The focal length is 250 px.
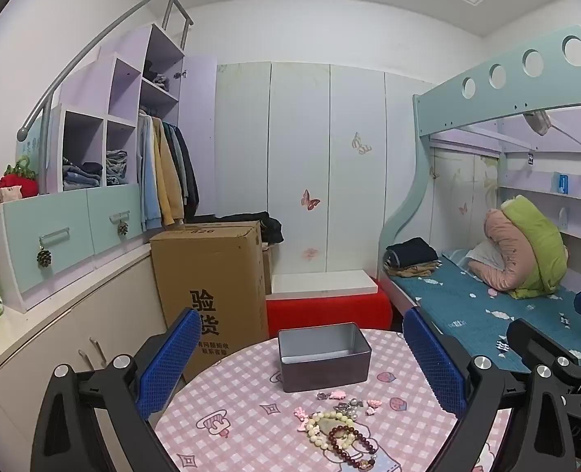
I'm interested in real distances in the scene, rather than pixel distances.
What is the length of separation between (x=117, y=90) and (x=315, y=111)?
1.230m

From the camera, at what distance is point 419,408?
28.0cm

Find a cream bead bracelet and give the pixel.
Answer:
[318, 426]

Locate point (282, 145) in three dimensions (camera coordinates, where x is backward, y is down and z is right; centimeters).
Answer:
(-157.2, -59.1, -5.5)

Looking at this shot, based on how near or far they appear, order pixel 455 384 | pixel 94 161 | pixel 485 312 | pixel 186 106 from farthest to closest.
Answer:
1. pixel 186 106
2. pixel 485 312
3. pixel 94 161
4. pixel 455 384

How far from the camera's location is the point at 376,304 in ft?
4.679

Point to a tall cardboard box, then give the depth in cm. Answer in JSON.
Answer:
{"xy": [211, 284], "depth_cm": 98.1}

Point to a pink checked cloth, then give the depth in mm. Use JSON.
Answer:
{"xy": [238, 390], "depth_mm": 356}

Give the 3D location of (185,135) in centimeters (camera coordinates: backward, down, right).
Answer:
(-144.8, -65.0, -68.3)

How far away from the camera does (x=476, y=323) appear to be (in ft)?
2.845

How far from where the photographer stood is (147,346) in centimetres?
7.5

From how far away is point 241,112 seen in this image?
4.960ft

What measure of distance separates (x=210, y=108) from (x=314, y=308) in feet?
4.654

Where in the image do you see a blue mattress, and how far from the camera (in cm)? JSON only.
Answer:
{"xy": [487, 312], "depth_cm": 92.6}

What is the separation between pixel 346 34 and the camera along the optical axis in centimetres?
138.8

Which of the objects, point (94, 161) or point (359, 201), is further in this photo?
point (359, 201)

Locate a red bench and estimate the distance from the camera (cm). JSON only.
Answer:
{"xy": [328, 310], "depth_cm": 141.7}

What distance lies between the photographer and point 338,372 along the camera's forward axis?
35.1 cm

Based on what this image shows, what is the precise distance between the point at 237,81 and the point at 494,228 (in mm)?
1962

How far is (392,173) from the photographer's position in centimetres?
161.8

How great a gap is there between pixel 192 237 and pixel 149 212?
29.8 cm

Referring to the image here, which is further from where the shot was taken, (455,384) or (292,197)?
(292,197)

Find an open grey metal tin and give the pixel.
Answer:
(324, 355)
